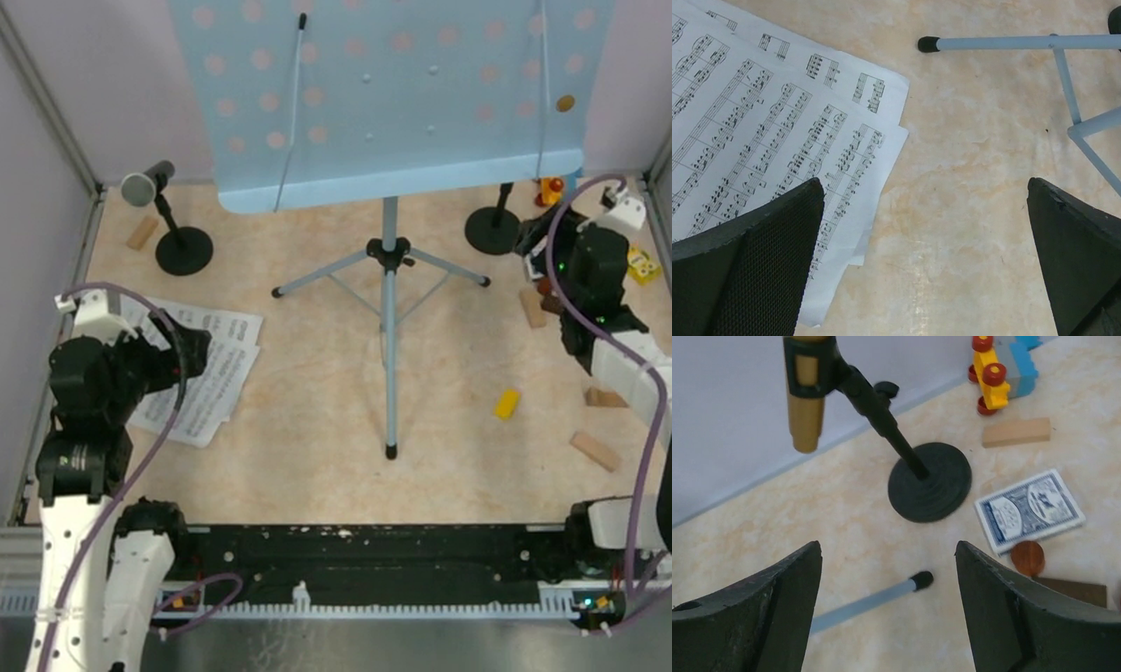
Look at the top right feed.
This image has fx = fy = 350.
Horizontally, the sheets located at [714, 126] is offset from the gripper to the left.
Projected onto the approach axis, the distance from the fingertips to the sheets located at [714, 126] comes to 5 inches.
